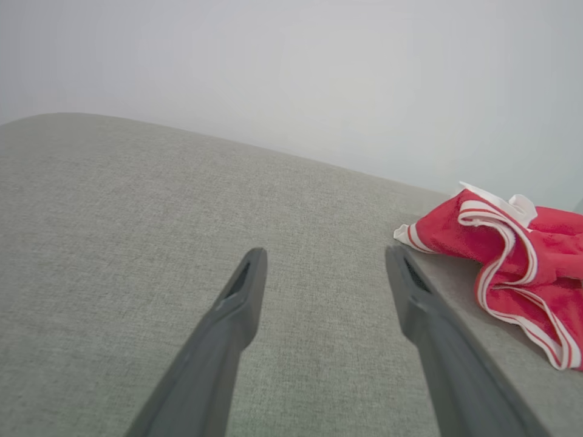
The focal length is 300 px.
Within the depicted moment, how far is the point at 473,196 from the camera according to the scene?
21.5 centimetres

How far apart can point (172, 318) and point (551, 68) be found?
2.156ft

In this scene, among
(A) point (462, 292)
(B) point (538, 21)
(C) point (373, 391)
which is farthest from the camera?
(B) point (538, 21)

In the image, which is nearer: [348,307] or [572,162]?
[348,307]

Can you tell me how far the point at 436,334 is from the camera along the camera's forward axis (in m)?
0.068

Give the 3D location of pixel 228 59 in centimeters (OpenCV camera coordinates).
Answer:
(-10.1, -25.4, 48.2)

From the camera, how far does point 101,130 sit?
371mm

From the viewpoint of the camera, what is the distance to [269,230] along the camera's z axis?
10.29 inches

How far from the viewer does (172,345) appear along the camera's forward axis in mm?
175

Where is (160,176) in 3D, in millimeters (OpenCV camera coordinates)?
(-128, -41, 306)

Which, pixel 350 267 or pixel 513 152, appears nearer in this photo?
pixel 350 267

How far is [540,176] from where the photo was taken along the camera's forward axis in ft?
1.811

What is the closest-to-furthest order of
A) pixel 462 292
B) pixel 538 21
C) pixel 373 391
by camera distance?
pixel 373 391 → pixel 462 292 → pixel 538 21

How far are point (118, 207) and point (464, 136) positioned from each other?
548 millimetres

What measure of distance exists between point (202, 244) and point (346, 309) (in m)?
0.119

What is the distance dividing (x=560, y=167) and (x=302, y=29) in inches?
22.53

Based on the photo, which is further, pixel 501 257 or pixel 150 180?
pixel 150 180

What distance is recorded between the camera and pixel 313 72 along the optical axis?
1.571 ft

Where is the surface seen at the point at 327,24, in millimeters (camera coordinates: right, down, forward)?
(52, -296, 439)

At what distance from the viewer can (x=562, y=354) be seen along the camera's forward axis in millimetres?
197

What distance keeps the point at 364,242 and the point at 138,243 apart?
0.594 feet

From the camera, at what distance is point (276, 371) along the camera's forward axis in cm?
17.2

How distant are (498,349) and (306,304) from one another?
0.472 ft
